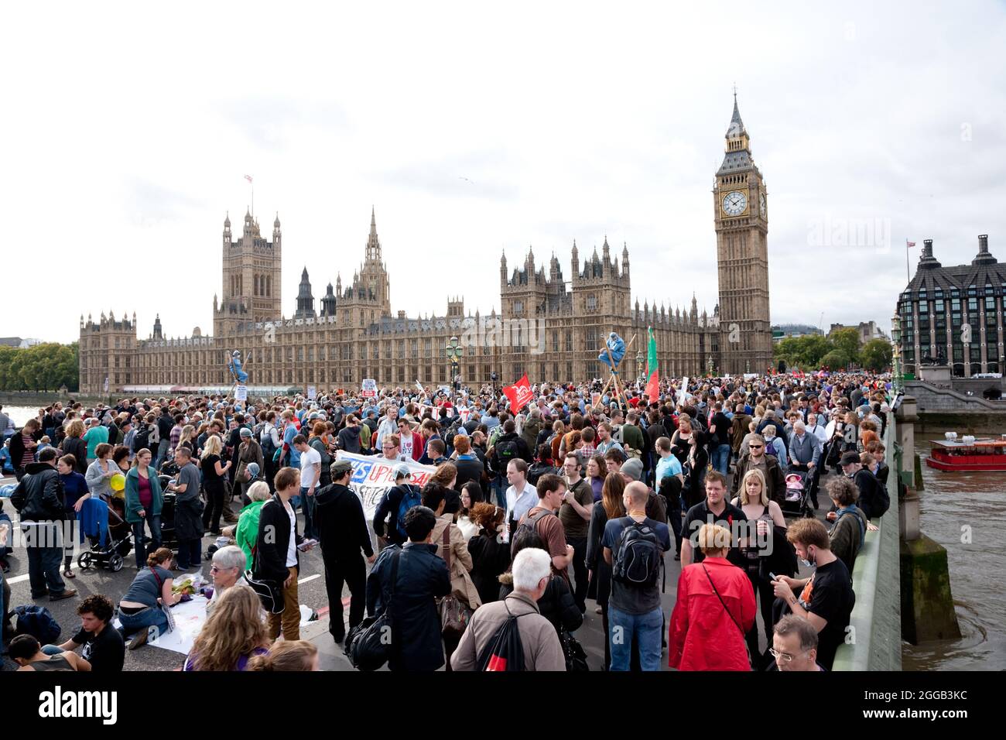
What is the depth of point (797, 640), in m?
3.184
